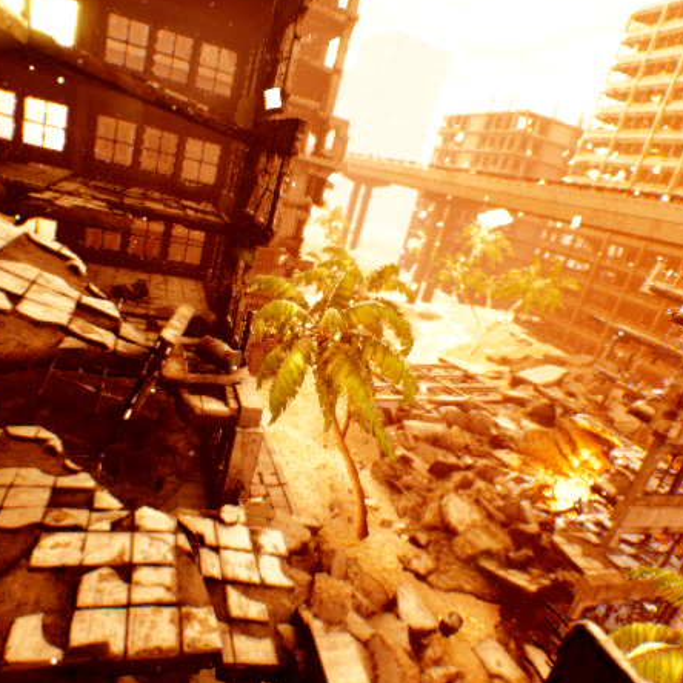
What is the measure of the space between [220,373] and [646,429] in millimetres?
30427

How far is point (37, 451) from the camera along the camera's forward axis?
26.1ft

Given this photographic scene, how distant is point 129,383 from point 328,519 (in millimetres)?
11489

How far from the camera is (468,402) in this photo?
118 feet

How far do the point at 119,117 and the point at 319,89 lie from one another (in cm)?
2548

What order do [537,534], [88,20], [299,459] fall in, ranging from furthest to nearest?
1. [299,459]
2. [537,534]
3. [88,20]

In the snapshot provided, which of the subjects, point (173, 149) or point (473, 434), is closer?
point (173, 149)

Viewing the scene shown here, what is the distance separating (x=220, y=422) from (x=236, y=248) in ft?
17.7

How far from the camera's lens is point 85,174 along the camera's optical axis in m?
15.5

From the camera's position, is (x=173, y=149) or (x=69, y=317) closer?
(x=69, y=317)

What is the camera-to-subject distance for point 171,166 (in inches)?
1120

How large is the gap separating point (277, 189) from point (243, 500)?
6.41m

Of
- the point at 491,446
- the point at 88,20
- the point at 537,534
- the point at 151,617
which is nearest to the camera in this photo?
the point at 151,617

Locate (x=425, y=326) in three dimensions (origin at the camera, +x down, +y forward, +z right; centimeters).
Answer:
(-229, 7382, 1190)

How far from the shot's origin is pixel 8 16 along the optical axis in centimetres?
676

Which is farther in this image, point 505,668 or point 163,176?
point 505,668

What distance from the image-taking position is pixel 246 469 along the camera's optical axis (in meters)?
10.2

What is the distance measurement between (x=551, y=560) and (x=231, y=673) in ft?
69.1

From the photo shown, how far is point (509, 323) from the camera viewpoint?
75.4m

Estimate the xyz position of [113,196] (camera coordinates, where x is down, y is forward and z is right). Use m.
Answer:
(-4.05, 13.02, -6.40)

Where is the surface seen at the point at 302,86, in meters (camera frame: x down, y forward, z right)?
(-20.39, 38.38, -3.29)

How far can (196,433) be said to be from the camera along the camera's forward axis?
1395 centimetres

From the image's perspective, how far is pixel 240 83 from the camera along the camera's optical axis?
1620cm
